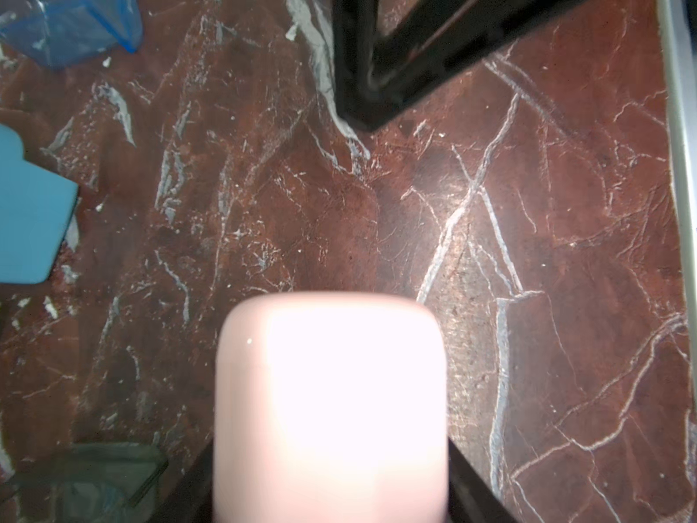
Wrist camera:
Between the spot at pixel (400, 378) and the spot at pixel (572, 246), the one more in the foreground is the spot at pixel (400, 378).
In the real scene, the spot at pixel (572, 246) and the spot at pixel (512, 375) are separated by 7 cm, point to point.
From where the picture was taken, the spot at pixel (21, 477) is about 13 cm away.
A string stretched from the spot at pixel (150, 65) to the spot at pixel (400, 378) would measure 19 cm.
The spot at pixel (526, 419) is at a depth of 14 cm.
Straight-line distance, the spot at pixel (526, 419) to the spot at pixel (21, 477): 24 cm.
